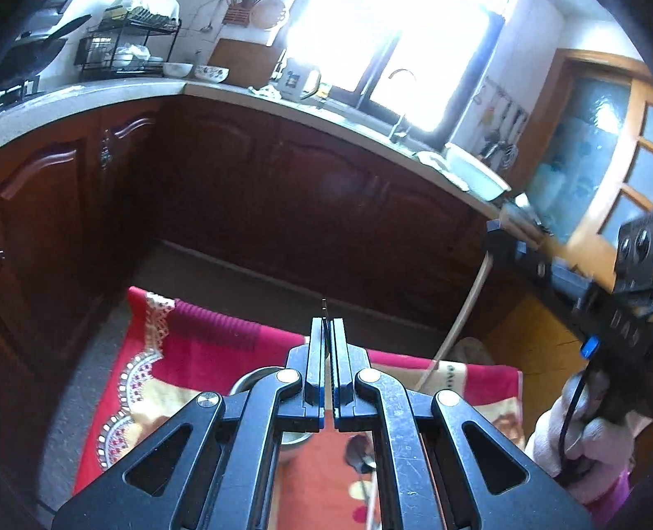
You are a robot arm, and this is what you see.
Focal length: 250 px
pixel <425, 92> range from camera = 1124 mm
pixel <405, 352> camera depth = 1183 mm
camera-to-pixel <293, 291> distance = 1204 mm
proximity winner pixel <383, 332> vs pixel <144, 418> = pixel <144, 418>
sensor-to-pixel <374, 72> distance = 1075 mm
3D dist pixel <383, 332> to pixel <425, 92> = 1359 mm
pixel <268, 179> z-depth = 868 mm
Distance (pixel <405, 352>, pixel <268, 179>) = 1016 mm
